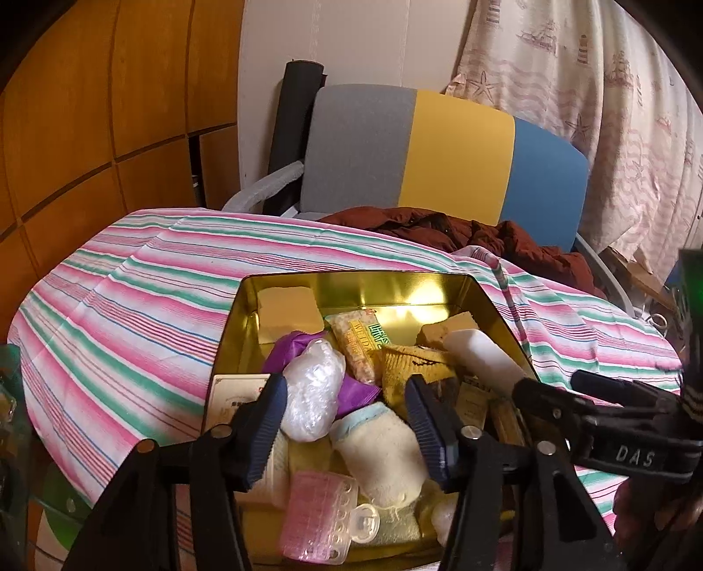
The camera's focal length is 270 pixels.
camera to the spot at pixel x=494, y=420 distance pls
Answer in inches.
roughly 7in
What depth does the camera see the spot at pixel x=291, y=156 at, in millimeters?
roughly 984mm
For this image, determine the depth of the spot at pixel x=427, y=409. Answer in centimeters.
roughly 9cm
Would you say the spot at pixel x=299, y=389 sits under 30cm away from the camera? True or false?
true
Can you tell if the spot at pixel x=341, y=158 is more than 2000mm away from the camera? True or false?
false
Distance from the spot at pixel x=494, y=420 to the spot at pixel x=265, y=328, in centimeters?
roughly 23cm
